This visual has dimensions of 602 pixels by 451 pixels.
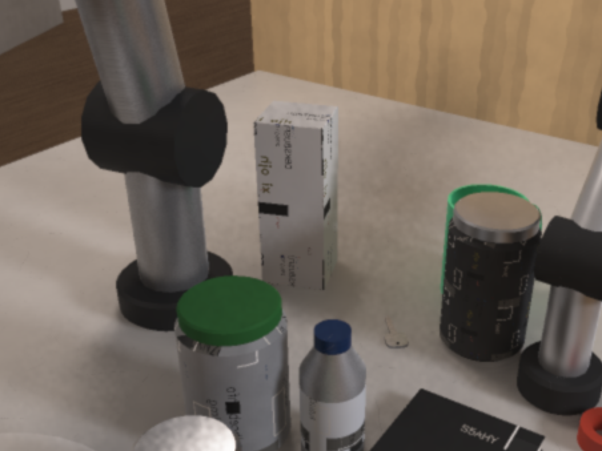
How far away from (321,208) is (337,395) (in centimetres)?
28.0

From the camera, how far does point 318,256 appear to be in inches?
33.50

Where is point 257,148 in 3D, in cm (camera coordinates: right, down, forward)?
(-4.4, -8.0, 80.9)

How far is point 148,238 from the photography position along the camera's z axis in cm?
78.5

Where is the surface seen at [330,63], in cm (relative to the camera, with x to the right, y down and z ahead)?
(6.0, -31.8, 150.7)

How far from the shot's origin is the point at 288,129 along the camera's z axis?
0.79 m

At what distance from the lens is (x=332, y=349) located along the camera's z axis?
0.58 metres

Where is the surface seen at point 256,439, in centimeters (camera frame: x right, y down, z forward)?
(-3.6, 17.6, 62.2)

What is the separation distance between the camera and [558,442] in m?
0.64

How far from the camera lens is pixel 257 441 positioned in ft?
2.04

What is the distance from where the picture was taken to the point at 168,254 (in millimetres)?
791

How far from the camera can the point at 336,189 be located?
876 millimetres

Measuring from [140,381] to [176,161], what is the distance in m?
0.21

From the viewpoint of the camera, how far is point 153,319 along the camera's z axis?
2.622 feet
